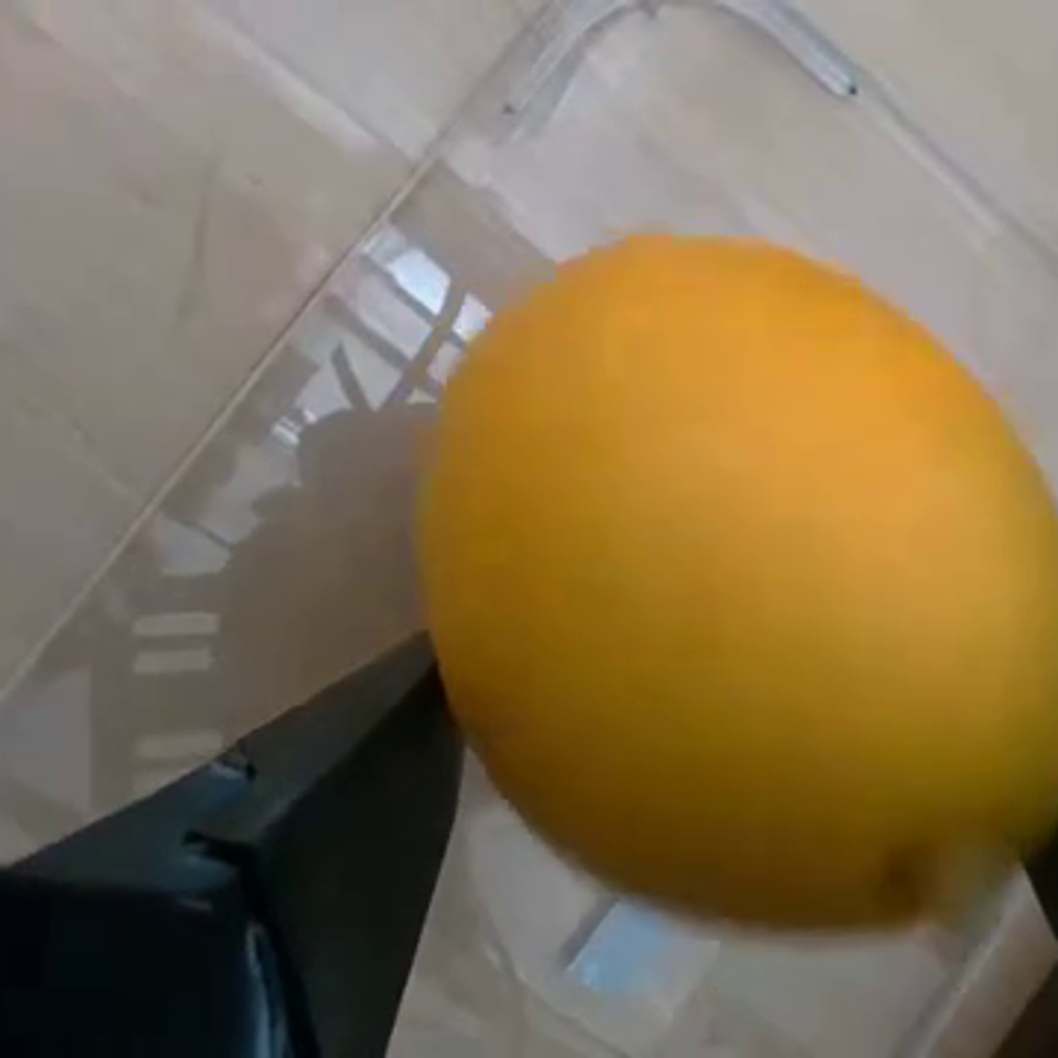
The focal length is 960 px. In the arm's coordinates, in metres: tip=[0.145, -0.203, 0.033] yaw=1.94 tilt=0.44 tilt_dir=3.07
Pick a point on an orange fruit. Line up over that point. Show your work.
Orange fruit: pixel (759, 559)
Where the gripper would land: (716, 691)
Gap right in the image ≈ -0.009 m, ignoring height (the point only appears right of the landing spot because of the viewpoint)
Gap up in the image ≈ 0.015 m
Image right, in the arm's axes = (cos(yaw), sin(yaw)) = (cos(1.94), sin(1.94)) = (-0.361, 0.933)
Image up, in the arm's axes = (-sin(yaw), cos(yaw)) = (-0.933, -0.361)
Move = gap right × image right + gap up × image up = -0.009 × (-0.361, 0.933) + 0.015 × (-0.933, -0.361) = (-0.011, -0.014) m
Goal = tip + move = (0.145, -0.203) + (-0.011, -0.014) = (0.134, -0.217) m
Length of the move = √((-0.011)² + (-0.014)²) = 0.018 m
Lined up before the move (within 0.02 m)? 0.018 < 0.02, so yes
